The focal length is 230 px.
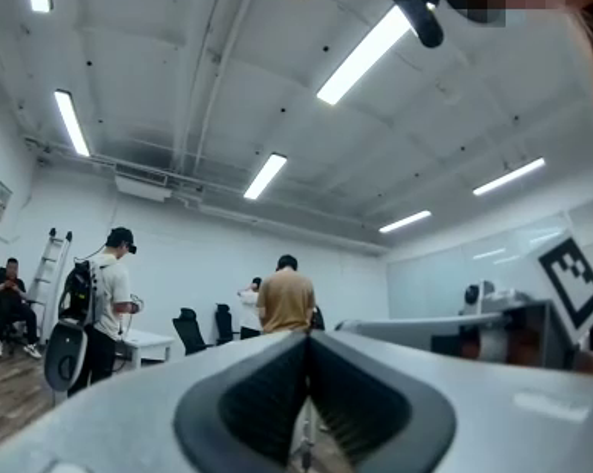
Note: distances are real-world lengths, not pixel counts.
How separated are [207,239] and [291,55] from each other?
2937 millimetres

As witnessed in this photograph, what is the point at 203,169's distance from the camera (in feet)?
11.741

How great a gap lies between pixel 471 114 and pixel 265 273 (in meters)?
4.012

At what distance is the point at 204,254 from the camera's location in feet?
11.810

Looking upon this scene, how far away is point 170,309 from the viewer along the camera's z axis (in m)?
3.155

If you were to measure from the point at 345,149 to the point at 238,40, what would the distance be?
2.118 m

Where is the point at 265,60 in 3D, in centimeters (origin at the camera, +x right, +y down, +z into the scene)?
(-30.6, -176.7, 193.9)

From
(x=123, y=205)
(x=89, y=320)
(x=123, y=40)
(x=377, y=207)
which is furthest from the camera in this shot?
(x=377, y=207)

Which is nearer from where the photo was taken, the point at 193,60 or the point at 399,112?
the point at 193,60

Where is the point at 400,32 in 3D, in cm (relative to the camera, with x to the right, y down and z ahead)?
(69.5, -132.7, 111.8)

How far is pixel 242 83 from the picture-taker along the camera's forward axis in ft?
7.209

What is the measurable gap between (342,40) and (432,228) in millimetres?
4176

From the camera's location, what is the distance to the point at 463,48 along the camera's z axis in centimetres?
162.0

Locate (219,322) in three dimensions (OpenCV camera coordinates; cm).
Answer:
(-116.9, 133.3, 337.2)

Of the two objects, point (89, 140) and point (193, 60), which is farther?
point (89, 140)

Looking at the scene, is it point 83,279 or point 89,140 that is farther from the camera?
point 89,140

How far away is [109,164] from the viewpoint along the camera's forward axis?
266.3 cm

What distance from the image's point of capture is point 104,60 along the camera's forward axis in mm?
1579

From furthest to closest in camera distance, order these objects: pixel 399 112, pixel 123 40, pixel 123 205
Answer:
pixel 123 205 → pixel 399 112 → pixel 123 40

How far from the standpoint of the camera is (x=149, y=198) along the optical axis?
3.270 metres

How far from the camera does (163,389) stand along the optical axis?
2.82 inches

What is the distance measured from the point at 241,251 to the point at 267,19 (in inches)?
130.36

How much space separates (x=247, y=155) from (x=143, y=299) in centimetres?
270.2
